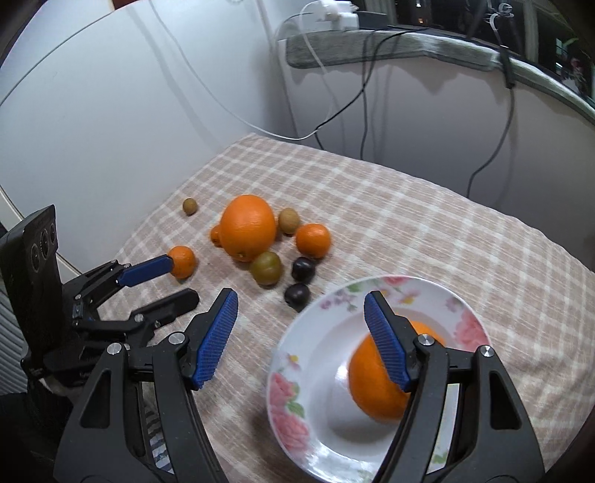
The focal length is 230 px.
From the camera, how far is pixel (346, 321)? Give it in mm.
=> Around 178 millimeters.
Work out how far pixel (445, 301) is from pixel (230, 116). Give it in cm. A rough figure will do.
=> Around 50 centimeters.
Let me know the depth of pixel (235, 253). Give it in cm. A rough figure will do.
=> Around 23 centimeters.
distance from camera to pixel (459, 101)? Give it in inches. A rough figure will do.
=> Around 11 inches.
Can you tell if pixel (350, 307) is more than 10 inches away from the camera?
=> No.
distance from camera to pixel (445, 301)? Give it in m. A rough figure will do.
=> Around 0.16 meters.
